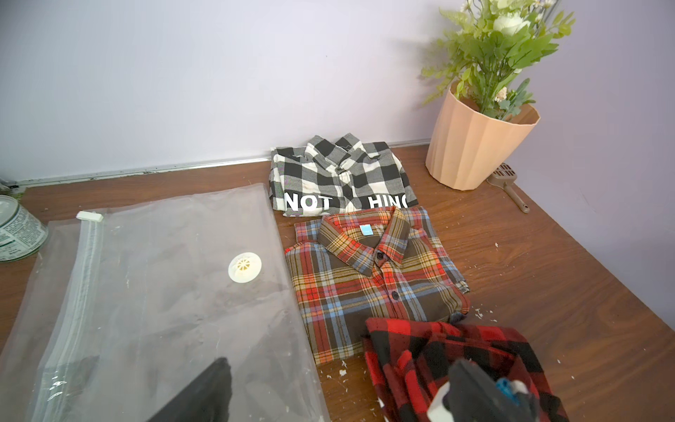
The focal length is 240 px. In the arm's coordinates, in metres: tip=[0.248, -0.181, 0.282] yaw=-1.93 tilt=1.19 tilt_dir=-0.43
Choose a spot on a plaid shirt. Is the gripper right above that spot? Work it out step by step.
Plaid shirt: at (362, 274)
Where the gripper would land: (302, 418)
Error right in the image ≈ 0.080 m
Error up in the image ≈ 0.173 m
Image right, in the arm's axes = (cos(yaw), sin(yaw)) = (cos(-1.93), sin(-1.93)) = (-0.352, -0.936)
Image up, in the arm's axes = (-sin(yaw), cos(yaw)) = (0.936, -0.352)
Move = error right × image right + error up × image up = 0.080 × (-0.352, -0.936) + 0.173 × (0.936, -0.352) = (0.134, -0.136) m
Goal = tip + move = (0.248, -0.181) + (0.134, -0.136) = (0.382, -0.317) m
Length of the move = √(0.134² + (-0.136)²) = 0.191 m
Lined up (within 0.02 m)? 0.191 ≥ 0.02, so no
